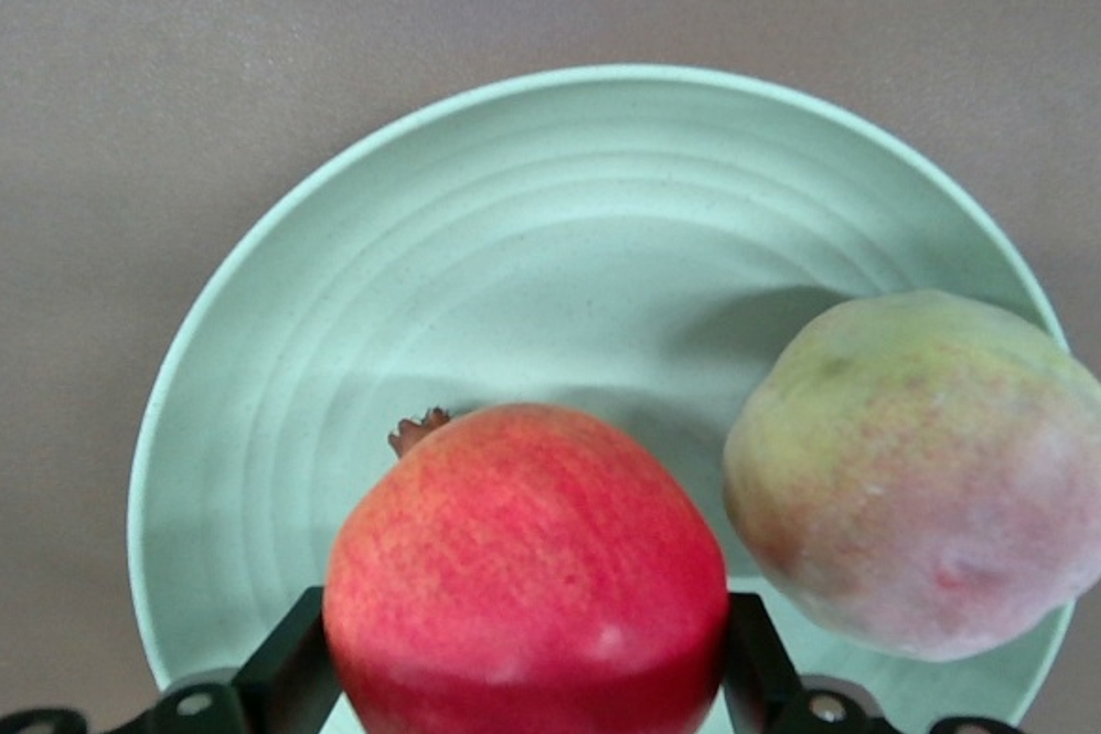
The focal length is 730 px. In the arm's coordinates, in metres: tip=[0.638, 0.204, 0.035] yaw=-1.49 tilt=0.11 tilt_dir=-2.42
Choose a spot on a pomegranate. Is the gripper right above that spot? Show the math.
Pomegranate: at (529, 582)
Spot straight below the gripper: (540, 614)
Offset right in the image ≈ -0.002 m
Offset up in the image ≈ 0.029 m
Image right, in the arm's axes = (cos(yaw), sin(yaw)) = (cos(-1.49), sin(-1.49)) = (0.081, -0.997)
Image up, in the arm's axes = (-sin(yaw), cos(yaw)) = (0.997, 0.081)
Move = offset right * image right + offset up * image up = -0.002 * (0.081, -0.997) + 0.029 * (0.997, 0.081) = (0.029, 0.004) m
Target = tip + move = (0.638, 0.204) + (0.029, 0.004) = (0.667, 0.208) m
Distance to move = sqrt(0.029^2 + 0.004^2) = 0.029 m
Lined up (within 0.02 m)? 0.029 >= 0.02, so no
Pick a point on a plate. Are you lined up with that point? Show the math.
Plate: at (548, 215)
Spot straight below the gripper: (540, 614)
Offset right in the image ≈ 0.004 m
Offset up in the image ≈ 0.087 m
Image right, in the arm's axes = (cos(yaw), sin(yaw)) = (cos(-1.49), sin(-1.49)) = (0.081, -0.997)
Image up, in the arm's axes = (-sin(yaw), cos(yaw)) = (0.997, 0.081)
Move = offset right * image right + offset up * image up = 0.004 * (0.081, -0.997) + 0.087 * (0.997, 0.081) = (0.087, 0.003) m
Target = tip + move = (0.638, 0.204) + (0.087, 0.003) = (0.725, 0.207) m
Distance to move = sqrt(0.087^2 + 0.003^2) = 0.087 m
Lined up (within 0.02 m)? 0.087 >= 0.02, so no
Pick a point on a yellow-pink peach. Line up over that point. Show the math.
Yellow-pink peach: at (932, 469)
Spot straight below the gripper: (540, 614)
Offset right in the image ≈ 0.072 m
Offset up in the image ≈ 0.042 m
Image right, in the arm's axes = (cos(yaw), sin(yaw)) = (cos(-1.49), sin(-1.49)) = (0.081, -0.997)
Image up, in the arm's axes = (-sin(yaw), cos(yaw)) = (0.997, 0.081)
Move = offset right * image right + offset up * image up = 0.072 * (0.081, -0.997) + 0.042 * (0.997, 0.081) = (0.048, -0.068) m
Target = tip + move = (0.638, 0.204) + (0.048, -0.068) = (0.686, 0.136) m
Distance to move = sqrt(0.048^2 + (-0.068)^2) = 0.083 m
Lined up before the move (within 0.02 m)? 0.083 >= 0.02, so no
